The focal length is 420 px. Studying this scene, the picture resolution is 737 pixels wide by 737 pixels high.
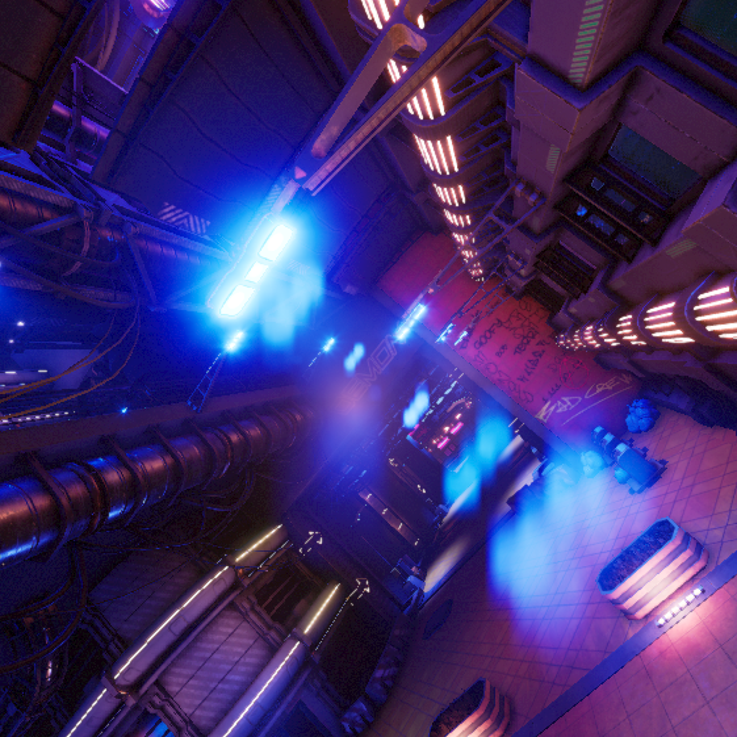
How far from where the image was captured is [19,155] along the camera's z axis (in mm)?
8523

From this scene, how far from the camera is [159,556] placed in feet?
63.8

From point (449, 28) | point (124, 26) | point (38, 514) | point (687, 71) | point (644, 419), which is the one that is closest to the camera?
point (449, 28)

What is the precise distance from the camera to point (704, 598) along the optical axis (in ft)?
25.6

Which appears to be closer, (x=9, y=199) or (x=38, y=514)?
(x=9, y=199)

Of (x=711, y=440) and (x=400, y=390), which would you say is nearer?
(x=711, y=440)

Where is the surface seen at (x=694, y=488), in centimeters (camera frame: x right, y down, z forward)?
(851, 313, 1062)

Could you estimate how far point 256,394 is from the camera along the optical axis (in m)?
18.6

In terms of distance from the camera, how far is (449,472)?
54.3m

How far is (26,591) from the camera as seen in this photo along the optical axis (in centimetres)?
1463

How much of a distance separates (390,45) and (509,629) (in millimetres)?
15490

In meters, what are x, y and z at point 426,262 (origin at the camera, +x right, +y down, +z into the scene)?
(2.70, -4.88, 19.43)

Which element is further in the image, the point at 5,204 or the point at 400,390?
the point at 400,390

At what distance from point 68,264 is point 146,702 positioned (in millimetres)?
18269

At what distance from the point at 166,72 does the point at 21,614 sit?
1067cm

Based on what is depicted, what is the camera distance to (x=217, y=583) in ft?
61.6

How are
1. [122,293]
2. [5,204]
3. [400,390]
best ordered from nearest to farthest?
[5,204]
[122,293]
[400,390]

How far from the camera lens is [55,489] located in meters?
9.24

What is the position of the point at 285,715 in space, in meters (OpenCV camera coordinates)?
(-3.52, 14.88, 17.73)

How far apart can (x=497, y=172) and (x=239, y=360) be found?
20.4 meters

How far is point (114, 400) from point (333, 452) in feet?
60.0

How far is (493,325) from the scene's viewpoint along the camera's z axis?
18.6 meters

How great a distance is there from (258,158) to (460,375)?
14675 millimetres
